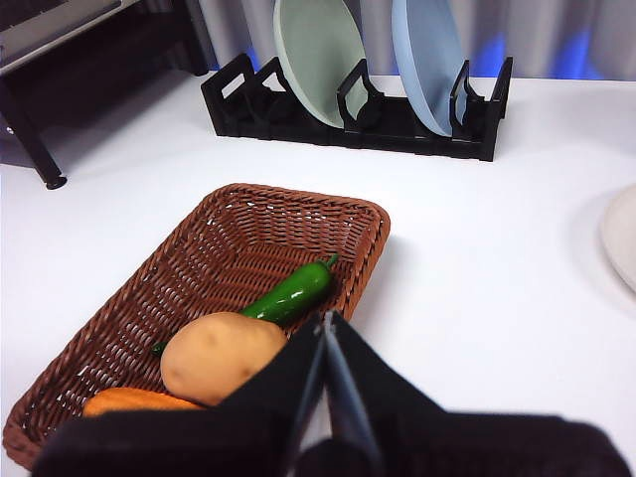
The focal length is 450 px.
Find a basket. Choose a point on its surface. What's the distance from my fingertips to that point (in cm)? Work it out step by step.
Where the fingertips would meet: at (329, 344), depth ≈ 12.3 cm
Basket: at (214, 235), depth ≈ 45.3 cm
Forward = object depth − fingertip depth = 45.3 − 12.3 = 33.0 cm
Right of the fingertips ≈ -11.4 cm
Down from the fingertips ≈ -3.2 cm
Distance = √(forward² + right² + down²) = √(33.0² + (-11.4)² + (-3.2)²) = 35.1 cm
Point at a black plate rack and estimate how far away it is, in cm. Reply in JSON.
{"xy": [358, 109], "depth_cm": 65.0}
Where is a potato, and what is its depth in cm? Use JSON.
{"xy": [221, 356], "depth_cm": 30.1}
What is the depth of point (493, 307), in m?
0.39
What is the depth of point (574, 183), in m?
0.50
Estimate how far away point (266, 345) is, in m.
0.31
